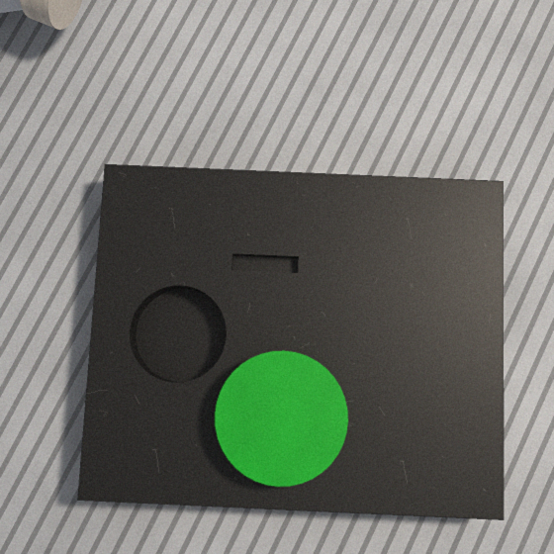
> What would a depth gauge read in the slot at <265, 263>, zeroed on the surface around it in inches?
0.2
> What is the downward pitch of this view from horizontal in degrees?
82
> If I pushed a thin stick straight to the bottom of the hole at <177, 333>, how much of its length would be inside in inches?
0.5
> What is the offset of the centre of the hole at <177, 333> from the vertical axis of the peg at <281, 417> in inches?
2.1
